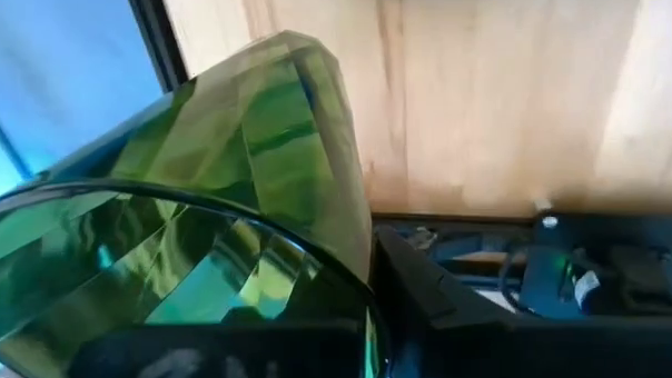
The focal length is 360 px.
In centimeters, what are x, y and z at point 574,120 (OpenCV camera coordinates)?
(17.2, -4.9, 25.9)

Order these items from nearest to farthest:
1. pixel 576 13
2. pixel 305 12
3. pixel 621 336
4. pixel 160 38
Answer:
pixel 621 336 → pixel 576 13 → pixel 305 12 → pixel 160 38

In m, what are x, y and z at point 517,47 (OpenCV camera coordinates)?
(0.123, -0.096, 0.243)

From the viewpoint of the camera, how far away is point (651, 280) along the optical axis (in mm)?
238

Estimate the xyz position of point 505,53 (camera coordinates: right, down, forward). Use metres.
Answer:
(0.117, -0.093, 0.247)

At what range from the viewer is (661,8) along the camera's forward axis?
0.700 ft

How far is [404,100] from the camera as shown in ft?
0.929

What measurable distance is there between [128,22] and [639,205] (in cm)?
44.8

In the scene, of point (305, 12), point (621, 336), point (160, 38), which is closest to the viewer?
point (621, 336)

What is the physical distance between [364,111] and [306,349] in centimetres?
27.5

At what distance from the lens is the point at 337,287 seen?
0.067m

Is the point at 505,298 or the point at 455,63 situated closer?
the point at 455,63

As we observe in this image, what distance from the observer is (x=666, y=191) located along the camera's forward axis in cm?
26.9

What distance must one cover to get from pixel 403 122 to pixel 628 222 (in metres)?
0.191

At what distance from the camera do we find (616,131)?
0.840 feet

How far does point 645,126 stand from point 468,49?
0.439ft

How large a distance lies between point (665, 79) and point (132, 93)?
43.1 cm

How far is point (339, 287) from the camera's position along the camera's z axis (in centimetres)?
6.7

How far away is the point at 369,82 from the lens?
0.283 metres

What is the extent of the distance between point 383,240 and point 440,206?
250 mm

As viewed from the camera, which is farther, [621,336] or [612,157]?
[612,157]

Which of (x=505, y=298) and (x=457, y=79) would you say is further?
(x=505, y=298)

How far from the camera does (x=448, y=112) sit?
0.280 metres
